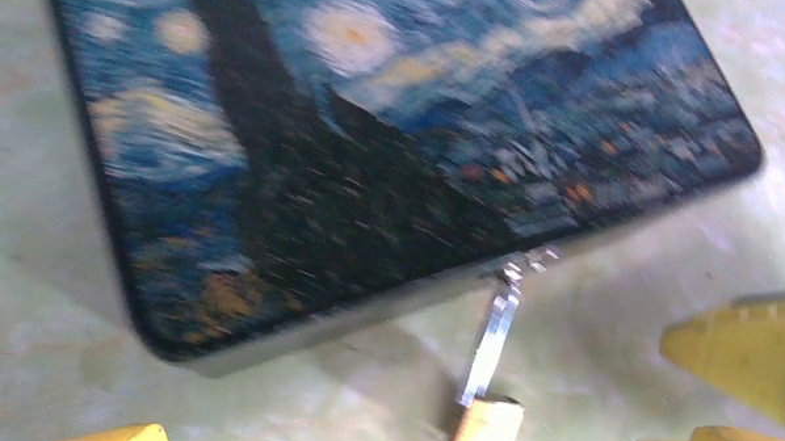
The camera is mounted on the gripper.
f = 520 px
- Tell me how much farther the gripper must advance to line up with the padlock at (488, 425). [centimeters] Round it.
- Roughly 9 centimeters.
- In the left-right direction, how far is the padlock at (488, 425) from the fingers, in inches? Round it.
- Right: 1 inch.
